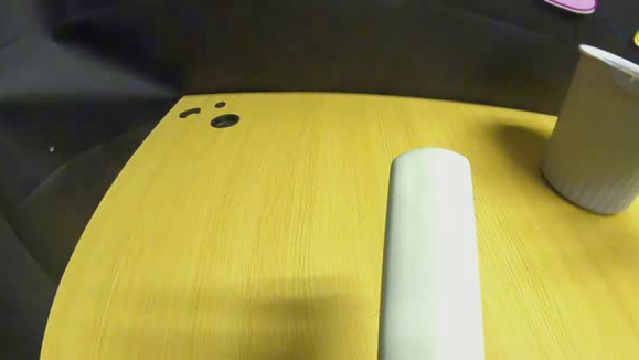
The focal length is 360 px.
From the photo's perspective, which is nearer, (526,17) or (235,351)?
(235,351)

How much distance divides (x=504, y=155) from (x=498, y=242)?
231 millimetres

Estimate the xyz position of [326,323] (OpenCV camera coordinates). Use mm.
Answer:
(0, 140, 288)

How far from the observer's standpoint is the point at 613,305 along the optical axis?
26.9 centimetres

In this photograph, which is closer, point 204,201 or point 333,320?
point 333,320

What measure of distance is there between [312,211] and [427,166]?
0.270 meters

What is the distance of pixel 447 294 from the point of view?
10.8cm

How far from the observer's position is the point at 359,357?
0.846 feet

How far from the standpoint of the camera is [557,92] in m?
0.620

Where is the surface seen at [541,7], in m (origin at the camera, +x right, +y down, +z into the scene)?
(0.367, -0.389, 0.490)

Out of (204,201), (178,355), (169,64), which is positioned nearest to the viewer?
(178,355)

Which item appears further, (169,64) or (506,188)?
(169,64)

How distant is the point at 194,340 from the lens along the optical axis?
0.898 feet

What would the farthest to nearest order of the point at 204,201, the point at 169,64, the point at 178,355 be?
the point at 169,64
the point at 204,201
the point at 178,355

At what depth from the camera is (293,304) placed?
0.305m

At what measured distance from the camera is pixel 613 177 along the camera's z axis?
364 mm

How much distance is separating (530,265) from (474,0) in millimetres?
518

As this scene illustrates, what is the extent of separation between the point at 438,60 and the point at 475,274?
0.604m

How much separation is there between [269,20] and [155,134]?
0.952ft

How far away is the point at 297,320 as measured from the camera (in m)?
0.290

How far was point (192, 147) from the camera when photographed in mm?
532

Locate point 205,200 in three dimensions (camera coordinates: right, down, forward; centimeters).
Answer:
(-14.4, 2.4, 42.7)

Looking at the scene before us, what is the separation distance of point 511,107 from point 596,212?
0.361 metres
